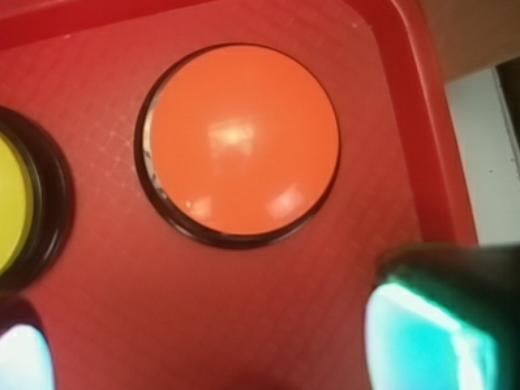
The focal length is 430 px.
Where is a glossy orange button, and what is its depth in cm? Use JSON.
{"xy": [240, 140], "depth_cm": 15.6}
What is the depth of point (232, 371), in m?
0.19
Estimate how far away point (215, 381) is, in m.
0.19
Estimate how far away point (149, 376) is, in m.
0.19
